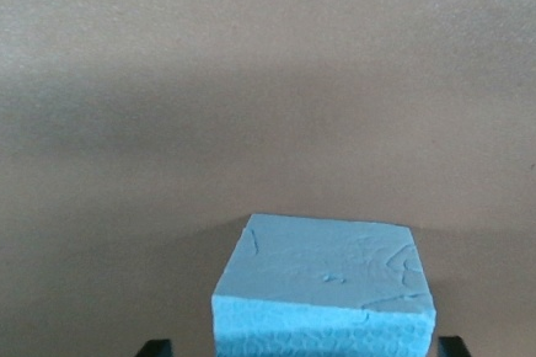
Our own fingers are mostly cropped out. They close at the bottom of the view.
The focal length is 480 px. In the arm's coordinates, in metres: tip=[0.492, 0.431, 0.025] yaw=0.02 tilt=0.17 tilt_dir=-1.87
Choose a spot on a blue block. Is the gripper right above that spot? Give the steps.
Blue block: at (322, 335)
Going straight down, the gripper lands at: (306, 350)
Offset right in the picture: about 0.008 m
Offset up in the picture: about 0.024 m
Picture right, in the arm's axes = (cos(yaw), sin(yaw)) = (cos(0.02), sin(0.02)) = (1.000, 0.020)
Picture up, in the arm's axes = (-sin(yaw), cos(yaw)) = (-0.020, 1.000)
Move = offset right * picture right + offset up * picture up = 0.008 * (1.000, 0.020) + 0.024 * (-0.020, 1.000) = (0.008, 0.024) m
New position = tip + move = (0.492, 0.431) + (0.008, 0.024) = (0.500, 0.455) m
Length of the move = sqrt(0.008^2 + 0.024^2) = 0.025 m
Lined up (within 0.02 m)? 0.025 >= 0.02, so no
